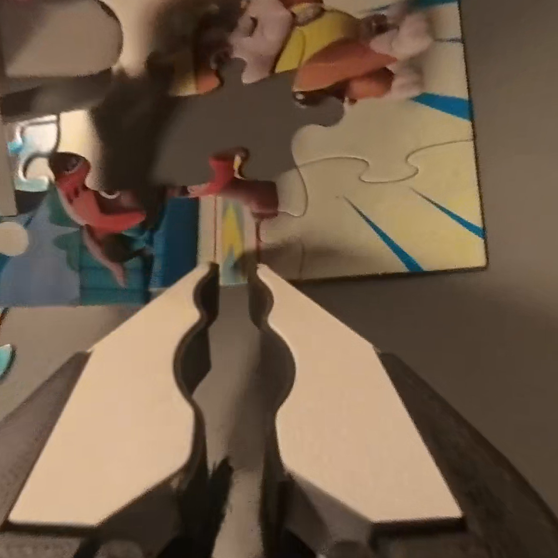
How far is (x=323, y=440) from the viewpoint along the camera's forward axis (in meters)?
0.075

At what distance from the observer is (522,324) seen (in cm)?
13.6

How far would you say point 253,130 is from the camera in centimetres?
18.3

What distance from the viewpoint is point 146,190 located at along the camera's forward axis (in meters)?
0.186

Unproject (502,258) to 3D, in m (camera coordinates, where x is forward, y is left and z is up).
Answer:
(0.144, -0.066, 0.005)

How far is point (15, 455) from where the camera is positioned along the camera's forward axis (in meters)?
0.067

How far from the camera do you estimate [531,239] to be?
5.67 inches

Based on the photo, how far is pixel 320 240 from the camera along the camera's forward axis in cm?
16.0

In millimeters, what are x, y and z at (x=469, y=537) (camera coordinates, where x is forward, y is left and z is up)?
(62, -26, -36)

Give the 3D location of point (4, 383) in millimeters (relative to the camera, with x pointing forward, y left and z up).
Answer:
(170, 113, -43)

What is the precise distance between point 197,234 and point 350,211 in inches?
2.28

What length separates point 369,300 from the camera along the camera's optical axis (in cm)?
14.9

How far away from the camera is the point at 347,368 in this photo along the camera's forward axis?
93 mm
